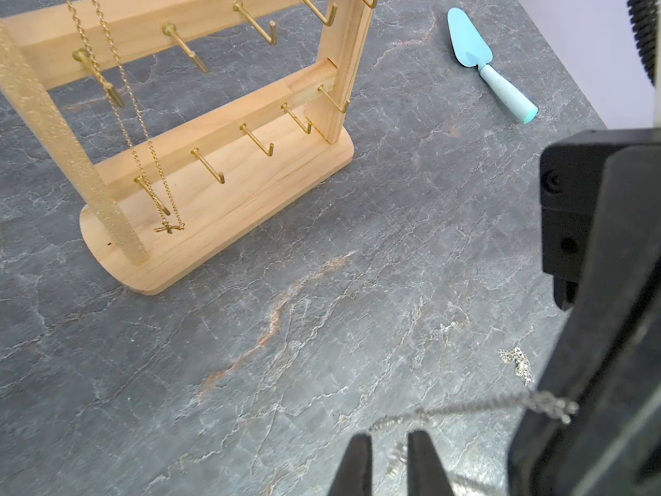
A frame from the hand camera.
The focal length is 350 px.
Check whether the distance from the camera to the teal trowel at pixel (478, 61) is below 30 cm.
No
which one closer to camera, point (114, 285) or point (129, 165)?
Point (129, 165)
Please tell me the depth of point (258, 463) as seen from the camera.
27.2 cm
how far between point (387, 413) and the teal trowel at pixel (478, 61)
47.8 cm
